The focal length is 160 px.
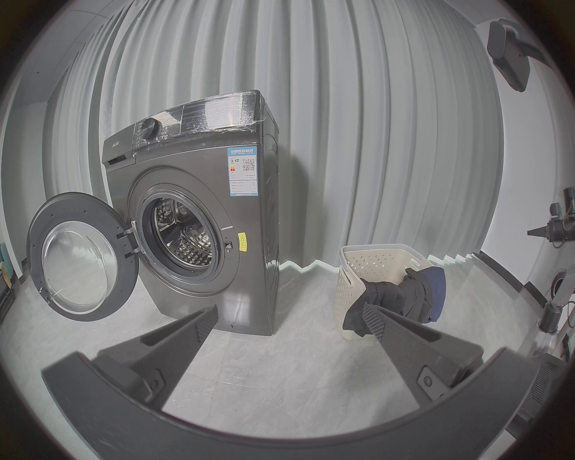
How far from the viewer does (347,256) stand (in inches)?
26.07

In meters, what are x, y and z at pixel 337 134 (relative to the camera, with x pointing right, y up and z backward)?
(0.288, 0.539, -0.771)

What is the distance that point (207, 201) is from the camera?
37.0 centimetres

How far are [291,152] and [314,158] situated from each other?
0.143 metres

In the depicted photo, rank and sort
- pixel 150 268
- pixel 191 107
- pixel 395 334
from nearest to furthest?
pixel 395 334
pixel 191 107
pixel 150 268

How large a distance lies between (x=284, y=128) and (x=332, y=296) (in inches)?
38.47

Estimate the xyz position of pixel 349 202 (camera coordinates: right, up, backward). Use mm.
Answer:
(368, 159, -866)

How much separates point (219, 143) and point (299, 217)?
0.687 meters

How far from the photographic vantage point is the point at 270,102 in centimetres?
65.8

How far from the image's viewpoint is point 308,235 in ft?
3.161

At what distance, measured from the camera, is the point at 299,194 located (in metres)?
0.892

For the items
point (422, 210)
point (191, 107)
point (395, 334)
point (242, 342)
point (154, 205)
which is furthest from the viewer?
point (422, 210)

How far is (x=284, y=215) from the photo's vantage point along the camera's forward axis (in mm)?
953

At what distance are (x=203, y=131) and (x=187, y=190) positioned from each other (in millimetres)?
160

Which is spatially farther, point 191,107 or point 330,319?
point 330,319

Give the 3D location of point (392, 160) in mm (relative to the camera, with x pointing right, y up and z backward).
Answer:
(662, 437, -814)

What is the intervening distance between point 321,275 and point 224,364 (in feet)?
2.478

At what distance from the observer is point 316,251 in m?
1.074

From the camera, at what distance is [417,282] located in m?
0.427

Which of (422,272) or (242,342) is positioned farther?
(242,342)

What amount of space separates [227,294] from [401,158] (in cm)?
115.9

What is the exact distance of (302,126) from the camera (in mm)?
738
